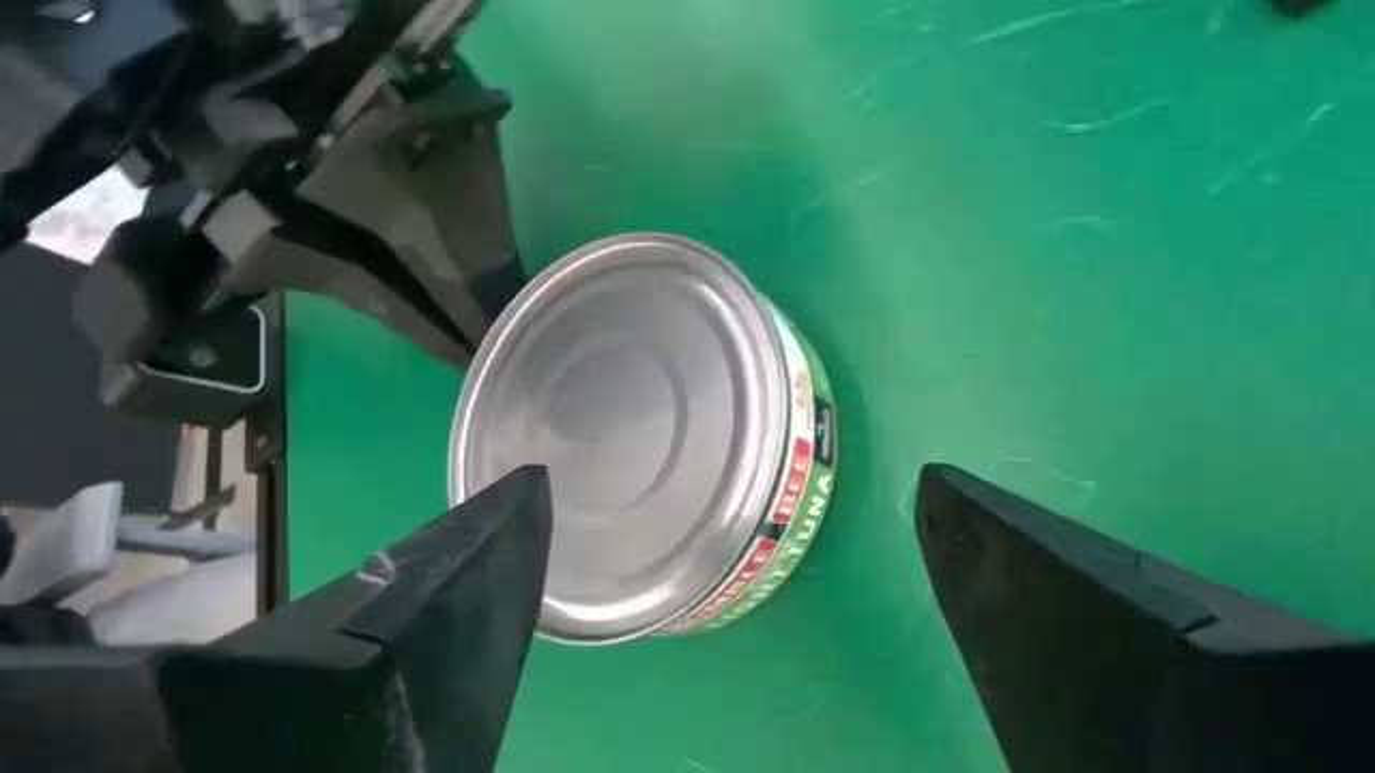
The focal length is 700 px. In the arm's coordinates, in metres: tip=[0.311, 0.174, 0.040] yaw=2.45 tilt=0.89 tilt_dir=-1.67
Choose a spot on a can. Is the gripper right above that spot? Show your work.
Can: at (641, 436)
Going straight down, the gripper lands at: (812, 520)
Error right in the image ≈ -0.028 m
Error up in the image ≈ 0.017 m
Image right, in the arm's axes = (cos(yaw), sin(yaw)) = (cos(2.45), sin(2.45)) = (-0.770, 0.638)
Image up, in the arm's axes = (-sin(yaw), cos(yaw)) = (-0.638, -0.770)
Move = error right * image right + error up * image up = -0.028 * (-0.770, 0.638) + 0.017 * (-0.638, -0.770) = (0.011, -0.031) m
Goal = tip + move = (0.311, 0.174) + (0.011, -0.031) = (0.322, 0.143) m
Length of the move = sqrt(0.011^2 + (-0.031)^2) = 0.033 m
Lined up (within 0.02 m)? 0.033 >= 0.02, so no
